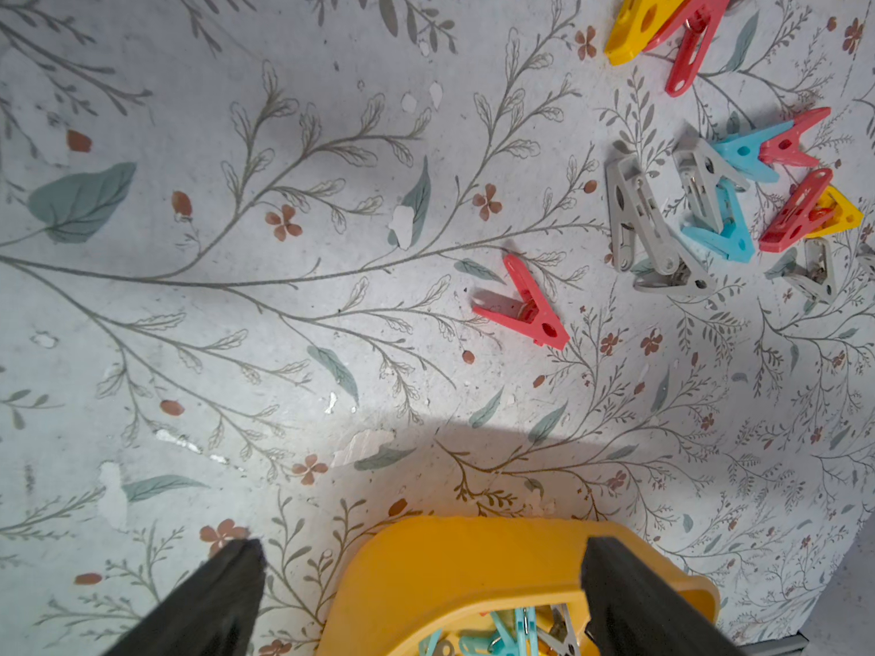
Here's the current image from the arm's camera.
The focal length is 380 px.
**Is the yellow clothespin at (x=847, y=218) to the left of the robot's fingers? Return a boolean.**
false

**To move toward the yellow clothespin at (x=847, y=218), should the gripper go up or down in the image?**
up

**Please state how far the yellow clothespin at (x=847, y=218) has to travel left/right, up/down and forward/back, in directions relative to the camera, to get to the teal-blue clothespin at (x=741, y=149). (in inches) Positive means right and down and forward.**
-4.6, -0.8, -2.1

